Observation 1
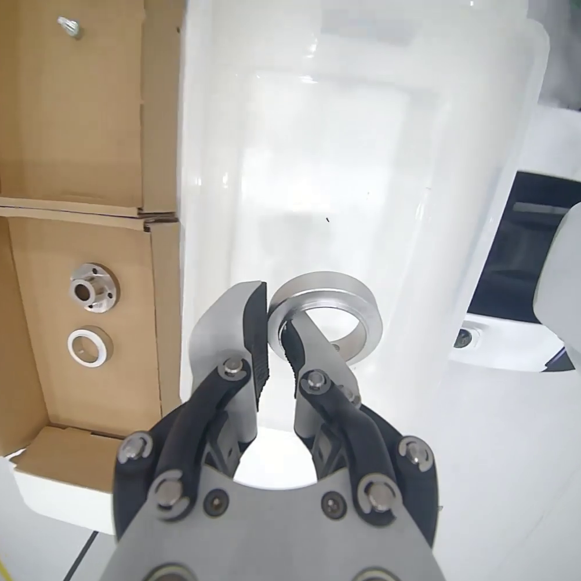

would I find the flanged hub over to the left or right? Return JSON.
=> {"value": "left"}
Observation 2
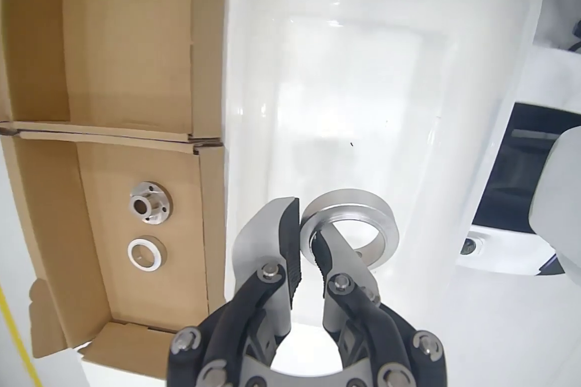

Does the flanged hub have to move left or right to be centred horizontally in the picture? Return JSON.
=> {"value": "right"}
